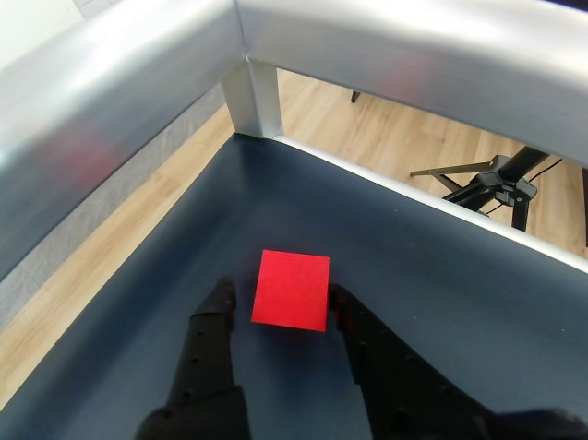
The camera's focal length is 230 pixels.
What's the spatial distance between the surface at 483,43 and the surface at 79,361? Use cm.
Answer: 21.3 centimeters or so.
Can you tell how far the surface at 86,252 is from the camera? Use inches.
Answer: It's roughly 36.5 inches from the lens.
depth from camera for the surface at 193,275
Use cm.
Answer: About 12.9 centimeters.
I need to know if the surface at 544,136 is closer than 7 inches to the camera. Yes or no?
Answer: yes
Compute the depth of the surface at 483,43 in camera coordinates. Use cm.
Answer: Maybe 7.0 centimeters.
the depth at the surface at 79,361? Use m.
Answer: About 0.111 meters.
